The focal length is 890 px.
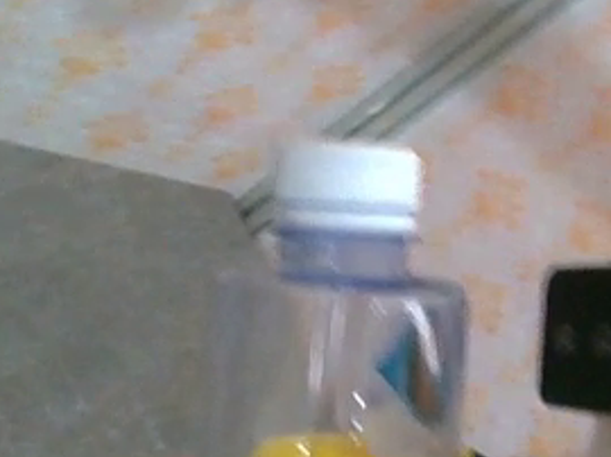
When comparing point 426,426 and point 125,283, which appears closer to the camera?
point 426,426

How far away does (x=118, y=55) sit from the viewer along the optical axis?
66.3cm

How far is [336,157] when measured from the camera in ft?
0.60

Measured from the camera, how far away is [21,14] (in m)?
0.60

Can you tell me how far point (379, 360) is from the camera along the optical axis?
0.19m

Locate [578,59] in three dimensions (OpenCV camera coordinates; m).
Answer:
(0.231, -0.143, 0.752)

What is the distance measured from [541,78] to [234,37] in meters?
0.26

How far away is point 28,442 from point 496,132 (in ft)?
1.52

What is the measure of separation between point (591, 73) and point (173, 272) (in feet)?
1.26

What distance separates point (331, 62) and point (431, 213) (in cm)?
16.1

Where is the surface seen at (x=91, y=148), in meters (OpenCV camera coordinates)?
(-0.164, -0.060, 0.744)

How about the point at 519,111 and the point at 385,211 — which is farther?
the point at 519,111

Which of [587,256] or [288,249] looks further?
[587,256]

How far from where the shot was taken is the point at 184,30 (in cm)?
66.7

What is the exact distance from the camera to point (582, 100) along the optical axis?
0.75 m

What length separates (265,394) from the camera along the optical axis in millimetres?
190

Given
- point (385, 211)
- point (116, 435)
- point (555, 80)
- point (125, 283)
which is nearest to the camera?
point (385, 211)

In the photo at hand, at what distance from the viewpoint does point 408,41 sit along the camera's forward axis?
789mm

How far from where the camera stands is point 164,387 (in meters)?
0.66

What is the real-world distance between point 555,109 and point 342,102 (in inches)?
7.59

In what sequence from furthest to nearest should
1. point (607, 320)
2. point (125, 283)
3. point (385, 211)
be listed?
1. point (125, 283)
2. point (607, 320)
3. point (385, 211)

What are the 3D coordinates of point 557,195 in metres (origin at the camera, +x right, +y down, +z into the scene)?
(0.215, -0.029, 0.748)

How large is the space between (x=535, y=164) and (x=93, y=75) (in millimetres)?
359
